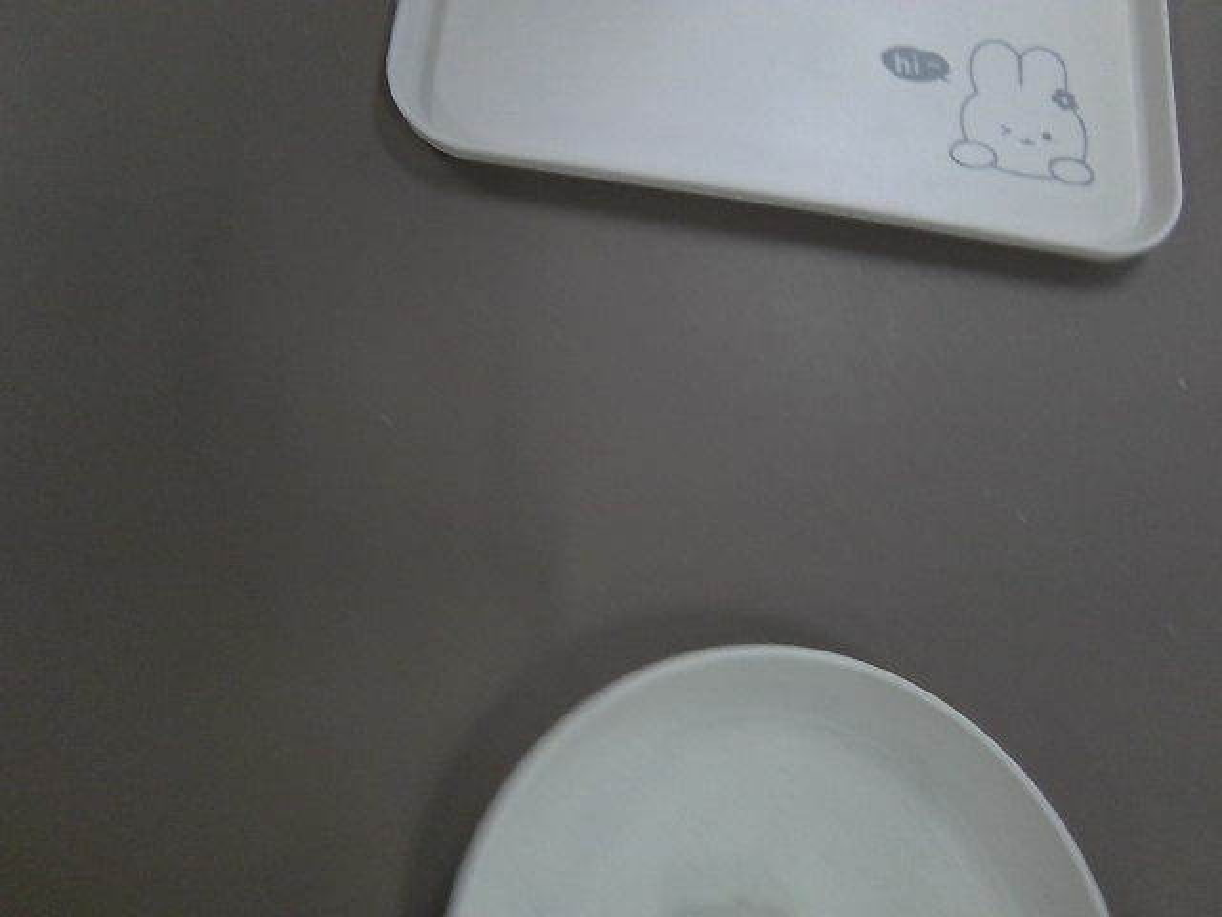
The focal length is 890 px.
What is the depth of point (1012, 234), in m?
0.330
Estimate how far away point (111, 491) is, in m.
0.281
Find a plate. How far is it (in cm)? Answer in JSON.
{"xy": [982, 119], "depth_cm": 35.0}
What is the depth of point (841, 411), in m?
0.314
